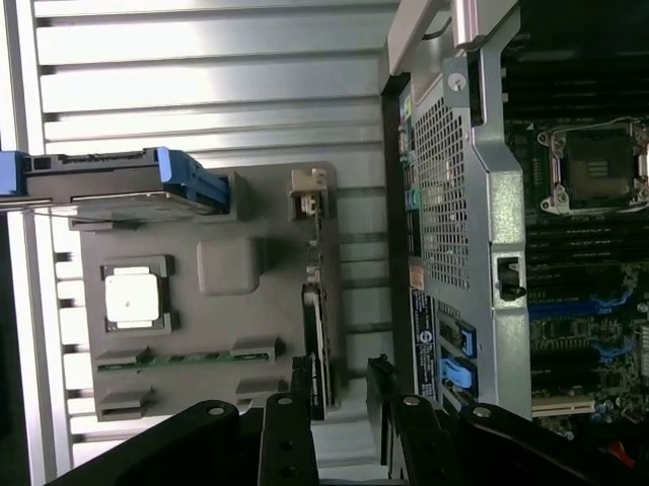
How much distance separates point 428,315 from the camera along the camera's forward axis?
336 mm

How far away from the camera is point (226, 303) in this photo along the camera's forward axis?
0.341 metres

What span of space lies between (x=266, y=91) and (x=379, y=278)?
7.50 inches

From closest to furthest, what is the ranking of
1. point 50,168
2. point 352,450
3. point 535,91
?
1. point 50,168
2. point 535,91
3. point 352,450

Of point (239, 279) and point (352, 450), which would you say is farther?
point (352, 450)

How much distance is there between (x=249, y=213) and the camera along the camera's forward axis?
340 mm

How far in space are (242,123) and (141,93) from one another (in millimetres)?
90

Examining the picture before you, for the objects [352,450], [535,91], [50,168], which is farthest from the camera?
[352,450]

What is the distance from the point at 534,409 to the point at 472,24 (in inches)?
11.76

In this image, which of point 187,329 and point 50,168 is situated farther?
point 187,329

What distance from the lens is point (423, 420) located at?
96 millimetres

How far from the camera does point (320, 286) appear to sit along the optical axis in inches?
10.51

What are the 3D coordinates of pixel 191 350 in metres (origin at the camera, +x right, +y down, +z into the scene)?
(-0.113, 0.088, 0.340)

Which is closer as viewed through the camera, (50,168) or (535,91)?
(50,168)

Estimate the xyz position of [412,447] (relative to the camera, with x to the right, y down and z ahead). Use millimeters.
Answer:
(18, 42, 83)

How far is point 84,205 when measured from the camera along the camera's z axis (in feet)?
0.650

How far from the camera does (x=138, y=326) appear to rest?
324 mm

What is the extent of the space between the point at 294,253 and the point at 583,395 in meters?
0.275

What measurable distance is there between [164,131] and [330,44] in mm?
161

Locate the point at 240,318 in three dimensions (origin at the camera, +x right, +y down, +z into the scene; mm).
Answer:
(-71, 61, 342)

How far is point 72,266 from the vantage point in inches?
13.47

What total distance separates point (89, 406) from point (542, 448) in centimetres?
37.6

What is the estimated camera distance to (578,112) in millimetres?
331
